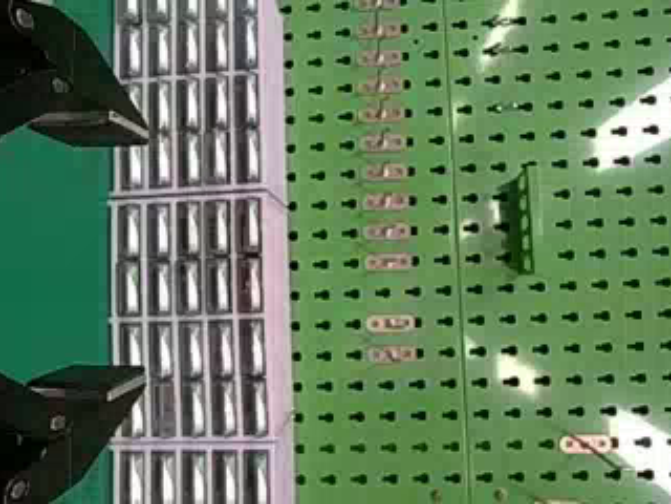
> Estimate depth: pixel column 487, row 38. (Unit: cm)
That's 76.1 cm.
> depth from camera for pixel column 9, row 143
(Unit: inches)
Close to 18.2 in.
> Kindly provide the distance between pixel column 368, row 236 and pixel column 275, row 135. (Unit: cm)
roughly 21.8 cm
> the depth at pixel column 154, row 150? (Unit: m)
Somewhere near 0.633 m.
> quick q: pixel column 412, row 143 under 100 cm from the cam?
Yes
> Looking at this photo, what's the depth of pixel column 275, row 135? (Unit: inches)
Close to 27.5 in.
